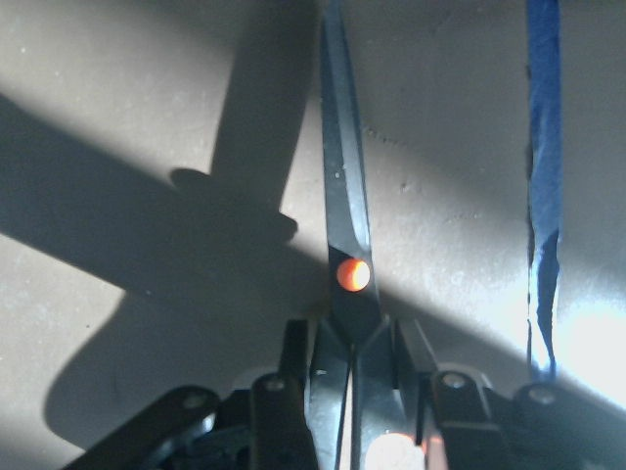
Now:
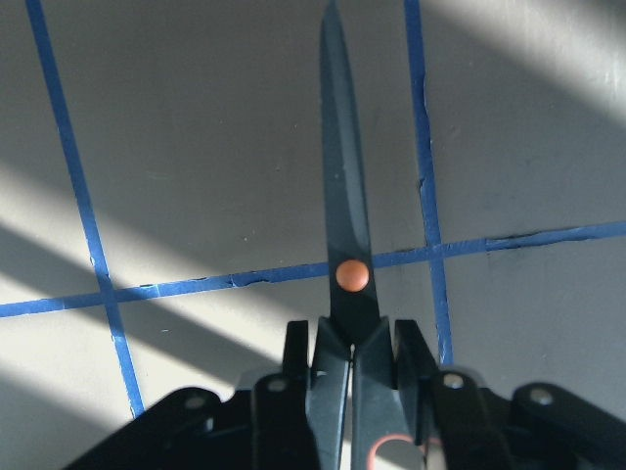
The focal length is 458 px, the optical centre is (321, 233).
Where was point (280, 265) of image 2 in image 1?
out of view
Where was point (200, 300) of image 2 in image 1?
out of view
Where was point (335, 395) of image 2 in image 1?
moved
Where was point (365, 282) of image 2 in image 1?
moved
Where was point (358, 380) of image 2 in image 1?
moved
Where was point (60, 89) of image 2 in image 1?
out of view
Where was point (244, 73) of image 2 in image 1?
out of view
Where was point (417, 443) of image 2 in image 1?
on the gripper
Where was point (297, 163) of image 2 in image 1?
out of view
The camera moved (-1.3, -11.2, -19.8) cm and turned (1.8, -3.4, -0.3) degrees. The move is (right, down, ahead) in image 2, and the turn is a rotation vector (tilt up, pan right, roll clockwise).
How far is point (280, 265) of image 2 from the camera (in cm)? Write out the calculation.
In image 1: out of view, so can't triangulate
Estimated depth ≈ 32.6 cm
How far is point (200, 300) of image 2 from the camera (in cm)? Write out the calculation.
In image 1: out of view, so can't triangulate
Estimated depth ≈ 33.1 cm
